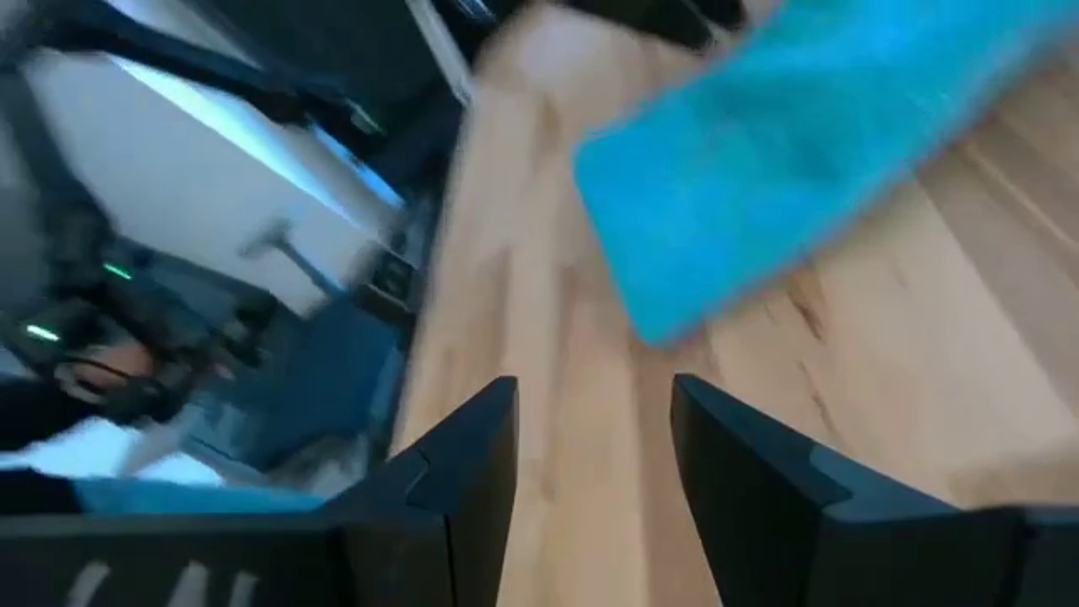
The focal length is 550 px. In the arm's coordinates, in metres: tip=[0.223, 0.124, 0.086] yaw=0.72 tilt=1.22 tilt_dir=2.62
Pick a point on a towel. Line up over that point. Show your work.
Towel: at (808, 152)
Going straight down, the gripper lands at: (805, 536)
Offset right in the image ≈ 0.052 m
Offset up in the image ≈ 0.142 m
Image right, in the arm's axes = (cos(yaw), sin(yaw)) = (cos(0.72), sin(0.72)) = (0.752, 0.659)
Image up, in the arm's axes = (-sin(yaw), cos(yaw)) = (-0.659, 0.752)
Move = offset right * image right + offset up * image up = 0.052 * (0.752, 0.659) + 0.142 * (-0.659, 0.752) = (-0.054, 0.141) m
Goal = tip + move = (0.223, 0.124) + (-0.054, 0.141) = (0.169, 0.265) m
Length of the move = sqrt((-0.054)^2 + 0.141^2) = 0.151 m
Lined up before moving (within 0.02 m)? 0.151 >= 0.02, so no
